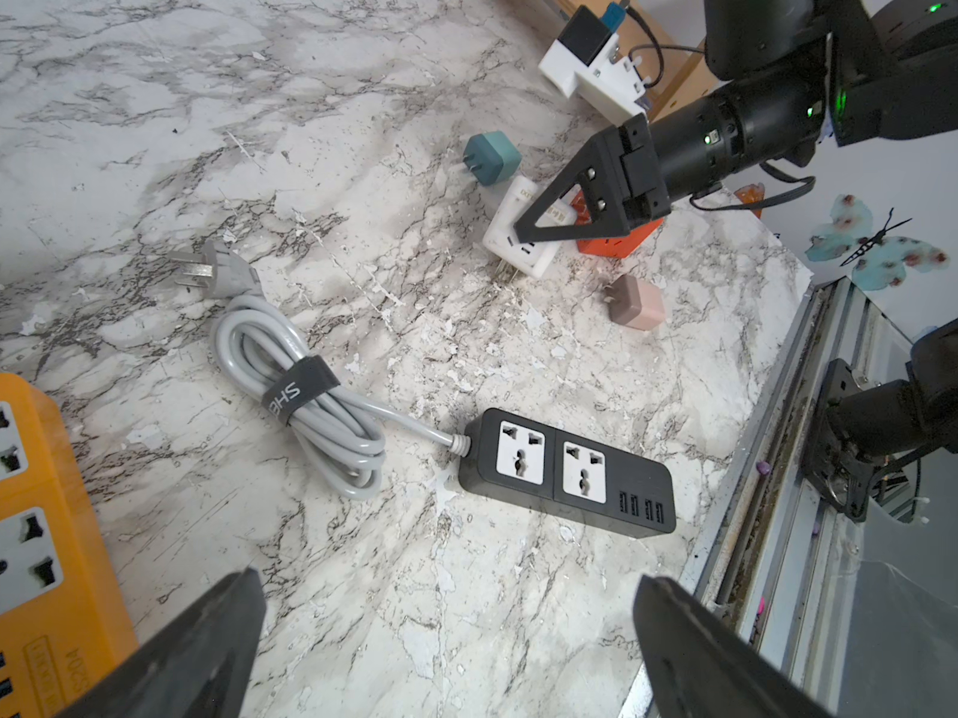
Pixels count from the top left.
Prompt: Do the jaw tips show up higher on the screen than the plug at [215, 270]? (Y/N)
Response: N.

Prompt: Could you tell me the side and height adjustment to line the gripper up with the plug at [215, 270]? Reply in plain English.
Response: Go 5.6 inches to the left and 0.9 inches up.

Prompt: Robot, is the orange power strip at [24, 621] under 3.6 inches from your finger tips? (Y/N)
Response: N

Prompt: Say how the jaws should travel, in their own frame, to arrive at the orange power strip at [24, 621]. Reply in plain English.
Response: Using the gripper's own axes, the move from the fingertips to the orange power strip at [24, 621] is 6.7 inches to the left, 2.8 inches down and 1.5 inches forward.

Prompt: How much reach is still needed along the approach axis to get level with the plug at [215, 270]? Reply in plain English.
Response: I'd say 7.3 inches.

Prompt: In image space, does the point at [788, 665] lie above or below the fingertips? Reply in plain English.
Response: In the photo, the point at [788, 665] is below the fingertips.

